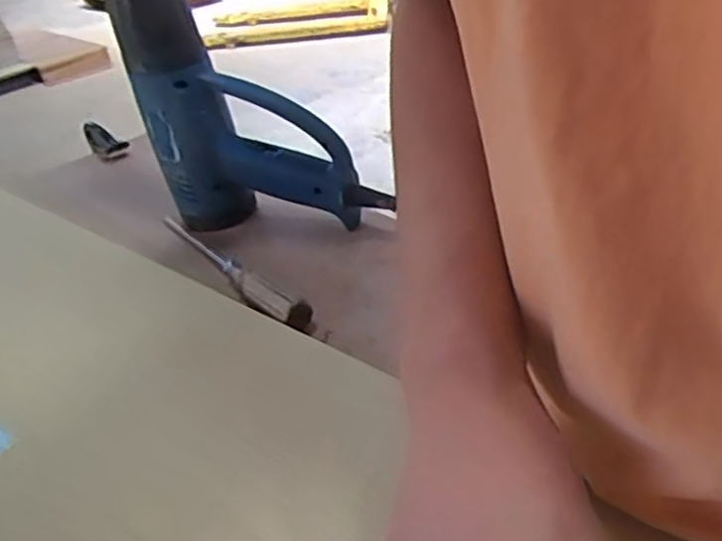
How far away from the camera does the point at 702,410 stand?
0.246m

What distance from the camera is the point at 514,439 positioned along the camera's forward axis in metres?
0.275

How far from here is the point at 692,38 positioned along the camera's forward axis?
198 mm

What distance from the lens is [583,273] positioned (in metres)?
0.246

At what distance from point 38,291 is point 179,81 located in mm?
388

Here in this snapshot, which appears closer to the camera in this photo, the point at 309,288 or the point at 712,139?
the point at 712,139

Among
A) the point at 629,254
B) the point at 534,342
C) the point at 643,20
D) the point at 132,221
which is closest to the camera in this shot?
the point at 643,20

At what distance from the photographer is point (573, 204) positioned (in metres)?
0.236

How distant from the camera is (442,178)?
1.133 ft

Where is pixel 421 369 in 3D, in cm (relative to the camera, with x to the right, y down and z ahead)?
(2.9, 4.6, 31.7)

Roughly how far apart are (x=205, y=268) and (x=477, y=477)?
49.0cm

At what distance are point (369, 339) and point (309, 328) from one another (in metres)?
0.050

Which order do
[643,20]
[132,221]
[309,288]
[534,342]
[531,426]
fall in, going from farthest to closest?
[132,221] > [309,288] > [534,342] > [531,426] > [643,20]

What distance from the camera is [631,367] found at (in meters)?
0.251

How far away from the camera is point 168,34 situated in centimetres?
57.6

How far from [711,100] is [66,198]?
2.276ft

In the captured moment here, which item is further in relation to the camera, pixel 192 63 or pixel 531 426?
pixel 192 63

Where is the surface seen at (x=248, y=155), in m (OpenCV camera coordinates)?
(-0.096, -0.101, 0.635)

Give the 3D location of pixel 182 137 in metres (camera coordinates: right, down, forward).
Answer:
(-0.148, -0.112, 0.619)

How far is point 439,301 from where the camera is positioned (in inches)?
12.59

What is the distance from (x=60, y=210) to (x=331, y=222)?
28.8 centimetres

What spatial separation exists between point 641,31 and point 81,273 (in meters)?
0.778

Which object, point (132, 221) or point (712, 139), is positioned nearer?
point (712, 139)
